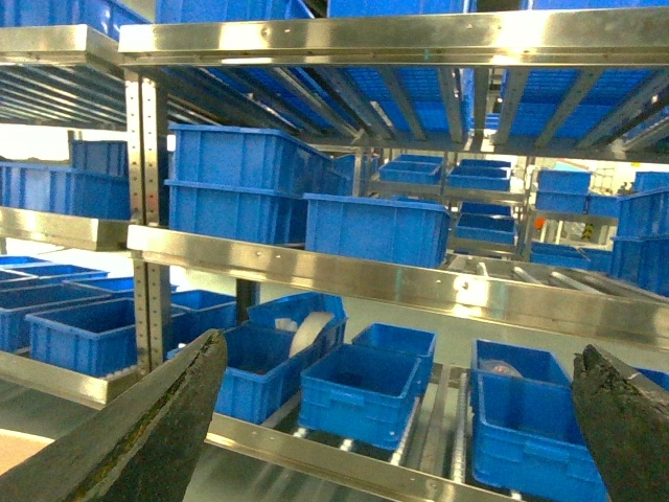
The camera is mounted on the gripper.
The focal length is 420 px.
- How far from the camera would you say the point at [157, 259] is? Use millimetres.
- Close to 1232 mm.
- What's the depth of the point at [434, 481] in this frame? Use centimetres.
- I'd say 108.4 cm.
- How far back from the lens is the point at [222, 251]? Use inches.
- Roughly 45.3 in from the viewpoint.
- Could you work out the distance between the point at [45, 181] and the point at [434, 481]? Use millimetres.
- approx 1483 mm
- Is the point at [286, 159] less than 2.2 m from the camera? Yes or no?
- Yes
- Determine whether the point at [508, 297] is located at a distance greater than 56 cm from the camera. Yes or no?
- Yes
